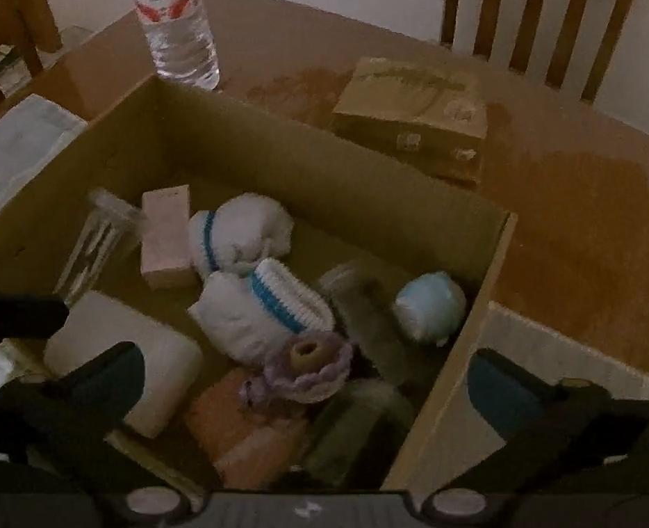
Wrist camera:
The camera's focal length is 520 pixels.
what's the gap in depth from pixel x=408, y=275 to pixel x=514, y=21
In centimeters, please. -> Roughly 47.2 cm
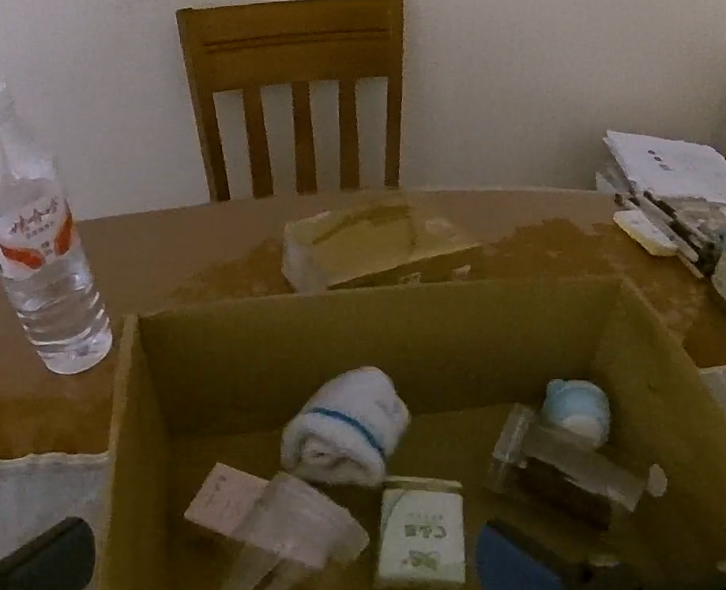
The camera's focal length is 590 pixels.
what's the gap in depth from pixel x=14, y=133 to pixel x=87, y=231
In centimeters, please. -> Roughly 24.9 cm
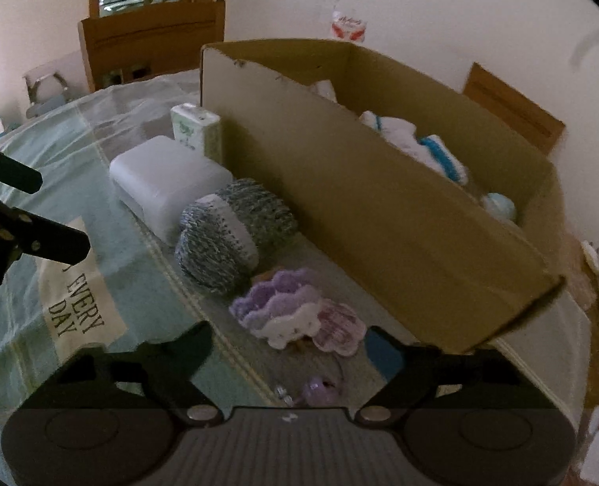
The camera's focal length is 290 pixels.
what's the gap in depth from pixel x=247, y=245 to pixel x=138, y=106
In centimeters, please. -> Roughly 16.4 cm
